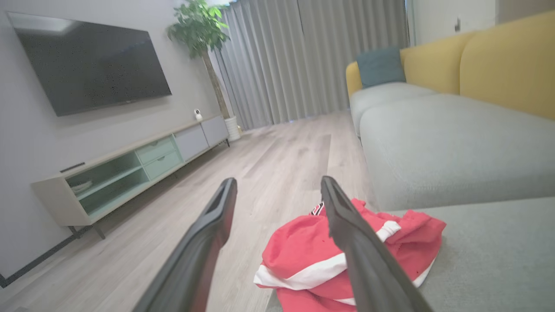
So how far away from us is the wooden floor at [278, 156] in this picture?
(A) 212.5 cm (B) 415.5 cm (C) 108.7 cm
A
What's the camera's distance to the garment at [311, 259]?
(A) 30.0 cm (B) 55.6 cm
A
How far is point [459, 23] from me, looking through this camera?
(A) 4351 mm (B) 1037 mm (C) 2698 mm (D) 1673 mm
D
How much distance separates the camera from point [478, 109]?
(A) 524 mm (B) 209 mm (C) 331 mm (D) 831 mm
D
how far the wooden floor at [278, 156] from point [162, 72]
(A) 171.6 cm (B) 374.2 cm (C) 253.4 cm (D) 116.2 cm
A
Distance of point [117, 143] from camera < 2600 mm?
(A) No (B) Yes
B
